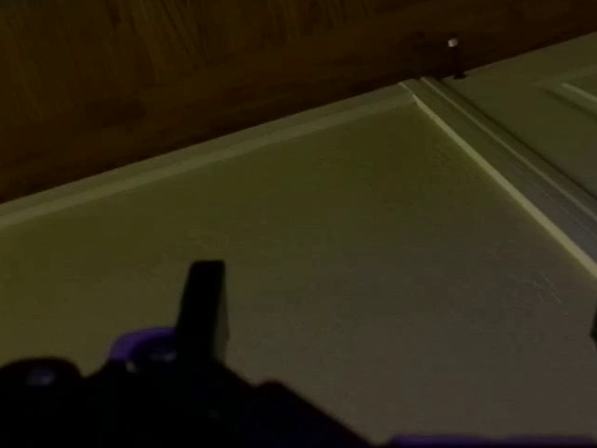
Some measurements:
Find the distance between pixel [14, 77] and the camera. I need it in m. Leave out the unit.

1.4

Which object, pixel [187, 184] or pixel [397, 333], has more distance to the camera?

pixel [187, 184]

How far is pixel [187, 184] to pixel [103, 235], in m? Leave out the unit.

0.2

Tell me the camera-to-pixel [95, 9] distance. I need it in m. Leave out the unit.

1.3

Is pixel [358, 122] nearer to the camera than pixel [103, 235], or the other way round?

pixel [103, 235]

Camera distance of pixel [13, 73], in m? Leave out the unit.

1.4

